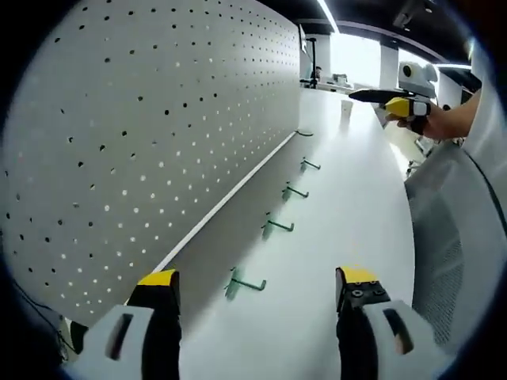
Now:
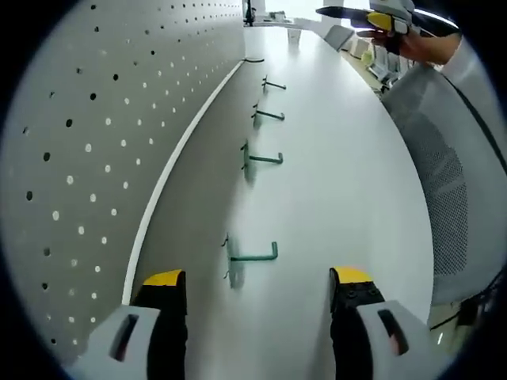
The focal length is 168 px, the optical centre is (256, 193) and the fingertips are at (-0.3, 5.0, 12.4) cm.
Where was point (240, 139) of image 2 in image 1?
[267, 208]
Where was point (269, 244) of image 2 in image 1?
[261, 280]
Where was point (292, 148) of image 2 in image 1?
[307, 219]
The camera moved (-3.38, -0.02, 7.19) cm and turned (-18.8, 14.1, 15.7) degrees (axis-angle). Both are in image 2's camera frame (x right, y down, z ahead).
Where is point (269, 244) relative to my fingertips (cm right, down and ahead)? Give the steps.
In image 1: (261, 280)
Lens distortion: too large to triangulate
Depth: about 13.9 cm
Right of the camera: about 1.2 cm
Down from the camera: about 4.4 cm
Offset = (right, down, depth) - fingertips = (1.2, 4.4, 13.9) - (-0.3, 5.0, 12.4) = (1.5, -0.6, 1.5) cm
If I closed now, would that point be between the fingertips? maybe
